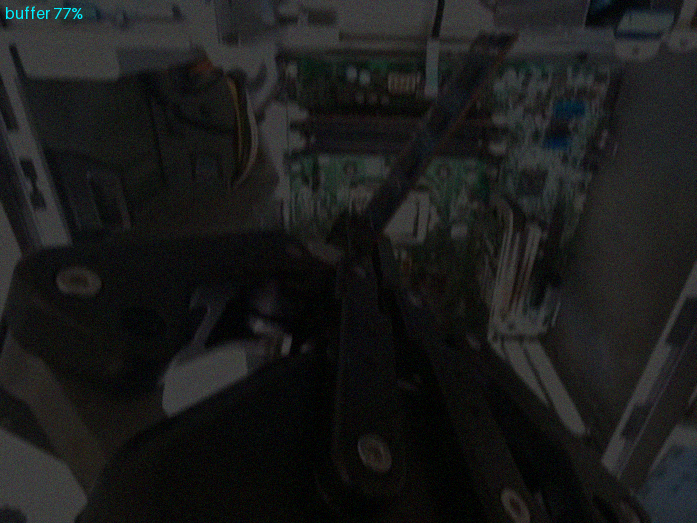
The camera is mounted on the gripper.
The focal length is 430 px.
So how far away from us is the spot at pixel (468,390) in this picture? Roughly 0.086 meters from the viewpoint.
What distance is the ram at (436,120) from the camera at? Somewhere near 0.151 meters.
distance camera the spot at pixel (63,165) Its depth is about 0.206 meters.
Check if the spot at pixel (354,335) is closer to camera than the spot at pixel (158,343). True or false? false
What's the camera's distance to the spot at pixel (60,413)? Its depth is about 0.063 meters.
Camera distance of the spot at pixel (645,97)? The depth is 0.287 meters.
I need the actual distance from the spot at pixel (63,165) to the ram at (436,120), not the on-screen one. Estimated: 0.177 meters.
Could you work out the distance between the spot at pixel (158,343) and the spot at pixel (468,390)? About 0.059 meters.
